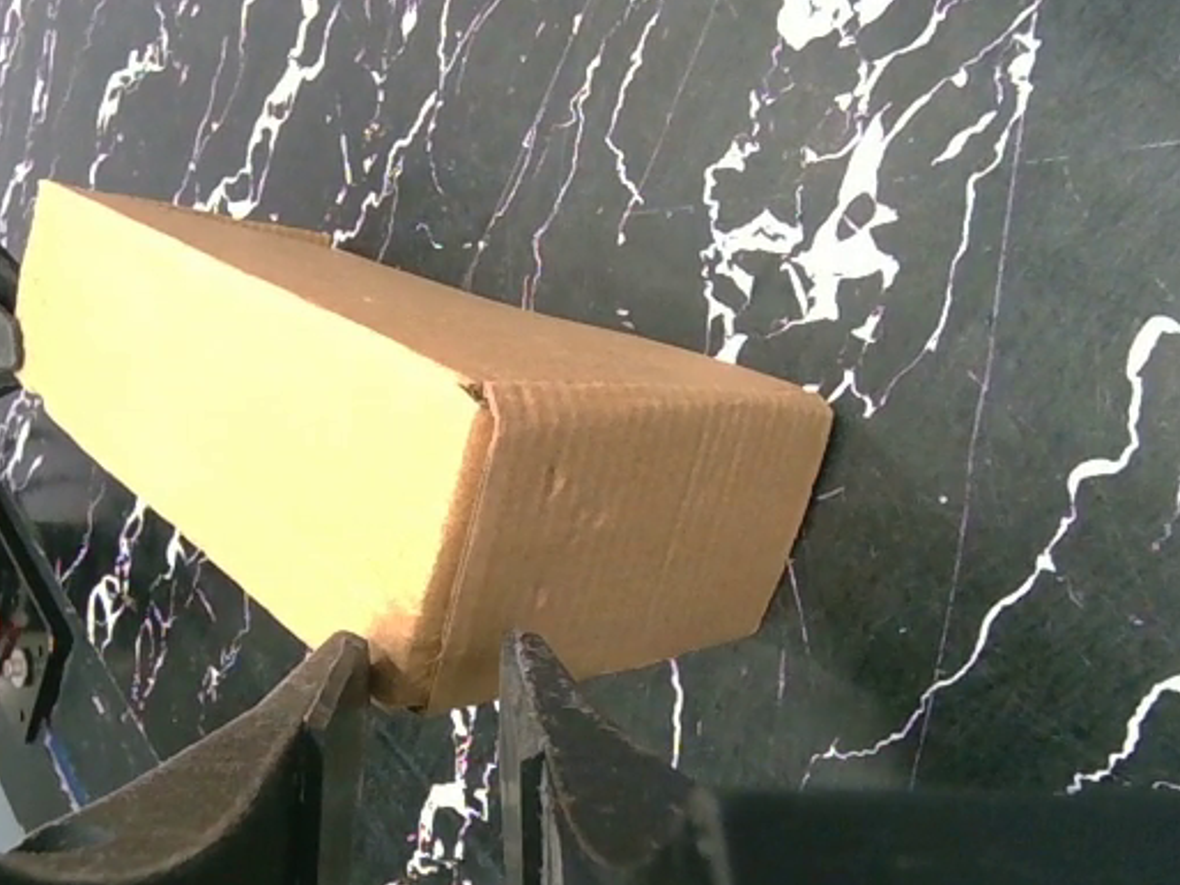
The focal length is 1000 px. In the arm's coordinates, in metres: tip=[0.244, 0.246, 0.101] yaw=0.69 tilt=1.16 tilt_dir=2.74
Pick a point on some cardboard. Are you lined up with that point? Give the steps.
Cardboard: pixel (456, 467)
Where the gripper would land, going straight down: (430, 652)
Error right in the image ≈ 0.012 m
Error up in the image ≈ 0.026 m
Image right, in the arm's axes = (cos(yaw), sin(yaw)) = (cos(0.69), sin(0.69)) = (0.771, 0.637)
Image up, in the arm's axes = (-sin(yaw), cos(yaw)) = (-0.637, 0.771)
Move = error right × image right + error up × image up = 0.012 × (0.771, 0.637) + 0.026 × (-0.637, 0.771) = (-0.007, 0.028) m
New position = tip + move = (0.244, 0.246) + (-0.007, 0.028) = (0.237, 0.274) m
Distance to move = √((-0.007)² + 0.028²) = 0.029 m
Lined up (within 0.02 m)? 0.029 ≥ 0.02, so no
